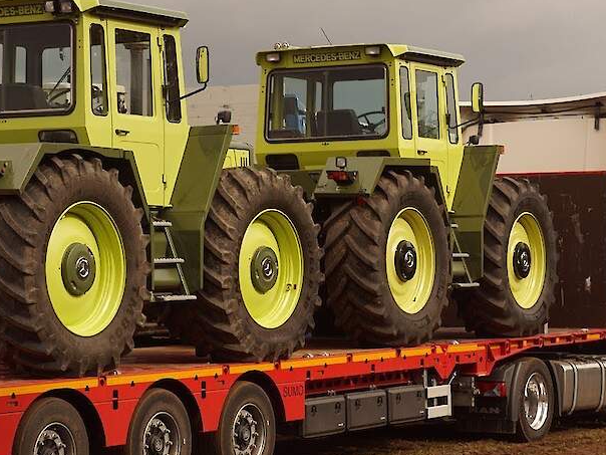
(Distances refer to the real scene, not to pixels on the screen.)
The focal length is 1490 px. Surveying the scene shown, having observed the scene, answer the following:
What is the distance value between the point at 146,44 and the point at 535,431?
6886 mm

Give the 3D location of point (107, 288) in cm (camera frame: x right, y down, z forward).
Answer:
(-147, 46, 1117)

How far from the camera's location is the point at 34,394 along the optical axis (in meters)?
10.0

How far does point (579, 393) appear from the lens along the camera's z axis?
17.3m

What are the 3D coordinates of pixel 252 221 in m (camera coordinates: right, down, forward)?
(-0.43, -0.05, 12.63)

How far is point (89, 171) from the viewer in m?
10.8

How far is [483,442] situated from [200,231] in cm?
548

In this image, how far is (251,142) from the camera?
75.3 feet

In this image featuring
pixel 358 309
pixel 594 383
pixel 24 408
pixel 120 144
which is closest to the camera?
pixel 24 408

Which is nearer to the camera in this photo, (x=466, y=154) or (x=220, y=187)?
(x=220, y=187)

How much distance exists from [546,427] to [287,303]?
4707 mm

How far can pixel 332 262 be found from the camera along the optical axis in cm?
1412

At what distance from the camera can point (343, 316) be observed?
14236 mm

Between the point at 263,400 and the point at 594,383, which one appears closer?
the point at 263,400

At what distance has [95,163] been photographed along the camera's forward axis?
10974 millimetres

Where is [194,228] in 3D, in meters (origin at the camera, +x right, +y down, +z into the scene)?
(-0.89, 0.01, 12.13)

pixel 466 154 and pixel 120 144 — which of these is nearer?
pixel 120 144

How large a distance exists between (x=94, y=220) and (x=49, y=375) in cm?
124

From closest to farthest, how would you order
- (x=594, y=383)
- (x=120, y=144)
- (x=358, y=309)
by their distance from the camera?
(x=120, y=144)
(x=358, y=309)
(x=594, y=383)

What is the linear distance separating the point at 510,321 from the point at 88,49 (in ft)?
22.2

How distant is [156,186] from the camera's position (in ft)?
40.2

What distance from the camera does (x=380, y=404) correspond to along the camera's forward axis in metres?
14.2

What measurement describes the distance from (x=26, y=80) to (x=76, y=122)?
25.5 inches
